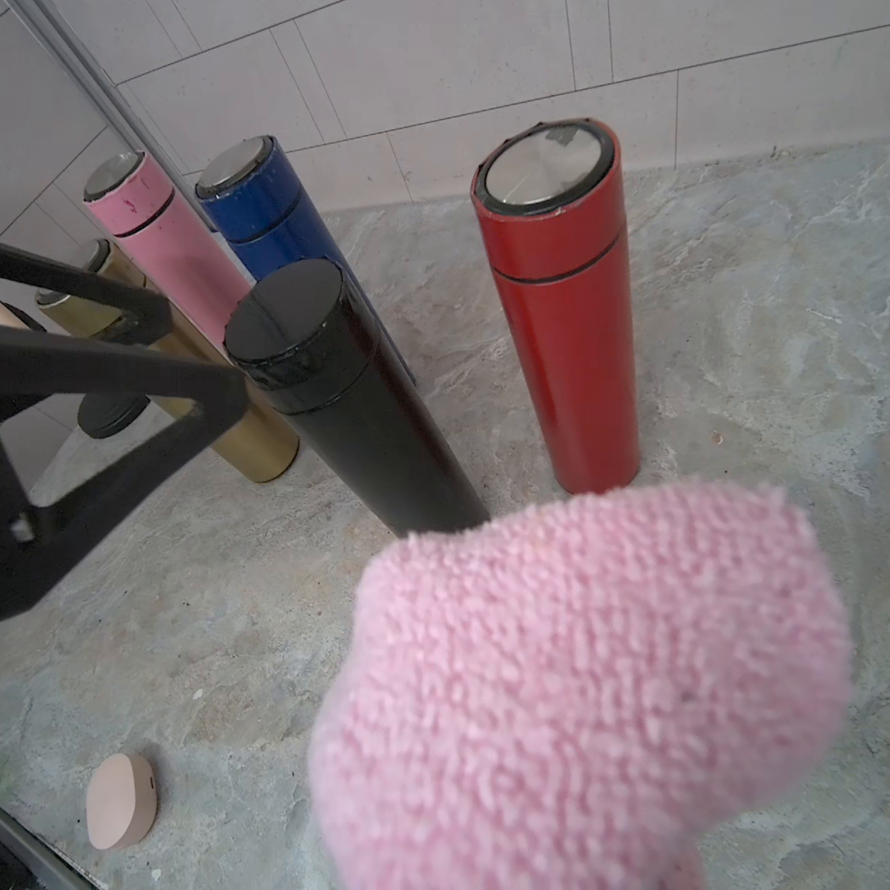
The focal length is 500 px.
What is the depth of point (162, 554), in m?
0.50
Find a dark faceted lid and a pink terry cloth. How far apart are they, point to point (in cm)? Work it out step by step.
Dark faceted lid: pixel (300, 335), depth ≈ 20.9 cm
Pink terry cloth: pixel (592, 684), depth ≈ 5.2 cm
Gap in the image plane ≈ 10.9 cm
Depth gap = 20.9 − 5.2 = 15.7 cm
Straight-line distance = √(gap in the image plane² + depth gap²) = √(10.9² + 15.7²) = 19.1 cm
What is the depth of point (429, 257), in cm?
58.6
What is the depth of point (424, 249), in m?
0.60
